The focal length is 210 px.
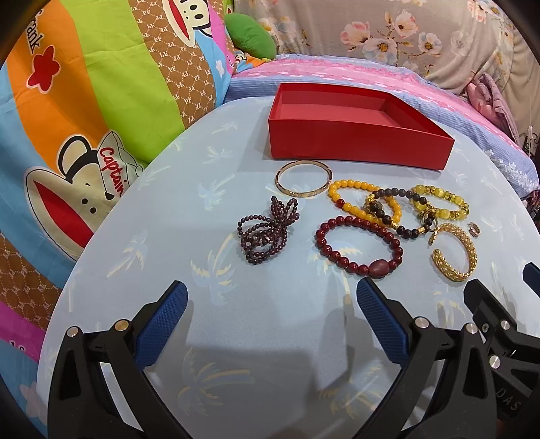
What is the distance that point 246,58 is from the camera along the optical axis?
64.3 cm

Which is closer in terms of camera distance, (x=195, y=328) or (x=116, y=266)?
(x=195, y=328)

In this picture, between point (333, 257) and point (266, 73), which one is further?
point (266, 73)

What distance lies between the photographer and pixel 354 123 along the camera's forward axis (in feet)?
0.61

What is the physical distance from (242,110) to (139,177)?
24.6 centimetres

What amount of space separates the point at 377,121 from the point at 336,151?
7.63 inches

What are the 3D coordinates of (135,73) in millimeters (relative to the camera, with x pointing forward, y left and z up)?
(213, 212, 229)

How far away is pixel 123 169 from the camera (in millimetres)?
262

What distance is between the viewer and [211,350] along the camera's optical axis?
10.5 cm

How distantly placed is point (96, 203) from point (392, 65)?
58.06 inches

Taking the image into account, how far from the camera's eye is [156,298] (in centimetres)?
12.9

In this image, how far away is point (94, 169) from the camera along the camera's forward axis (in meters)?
0.21

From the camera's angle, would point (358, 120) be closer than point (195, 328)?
No

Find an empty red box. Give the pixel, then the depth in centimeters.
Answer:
(358, 149), 20.9 centimeters

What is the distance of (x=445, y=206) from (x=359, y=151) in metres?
0.12

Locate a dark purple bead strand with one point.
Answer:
[267, 230]

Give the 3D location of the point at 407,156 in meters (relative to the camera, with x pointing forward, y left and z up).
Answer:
(0.204, -0.167, 0.076)

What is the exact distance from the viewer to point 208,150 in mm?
266

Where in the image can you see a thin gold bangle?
(304,165)

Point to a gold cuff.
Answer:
[456,253]

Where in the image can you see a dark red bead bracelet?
[358,248]

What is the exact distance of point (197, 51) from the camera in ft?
1.06

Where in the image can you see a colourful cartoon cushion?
[84, 101]
